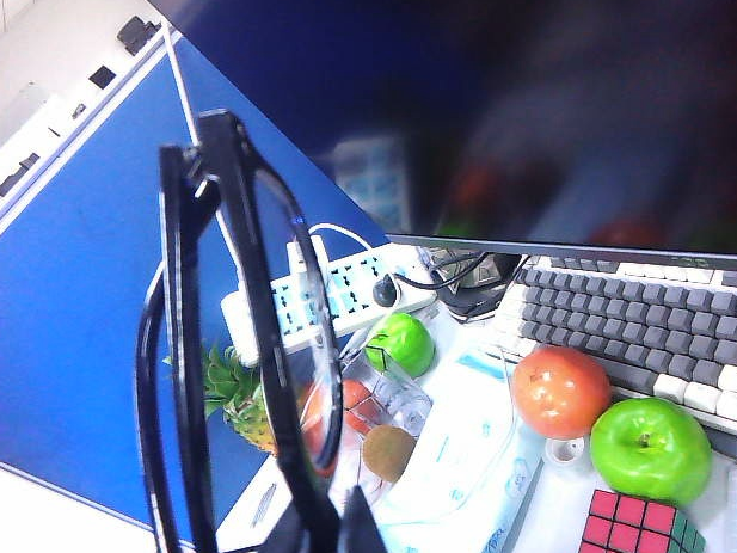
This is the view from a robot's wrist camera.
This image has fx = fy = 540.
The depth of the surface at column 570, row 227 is 35.0cm.
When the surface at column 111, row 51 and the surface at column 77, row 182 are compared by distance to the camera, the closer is the surface at column 77, row 182.
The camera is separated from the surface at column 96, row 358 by 64.8cm.
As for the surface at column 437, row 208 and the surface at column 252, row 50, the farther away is the surface at column 437, row 208.
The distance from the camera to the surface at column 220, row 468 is 75.1cm.
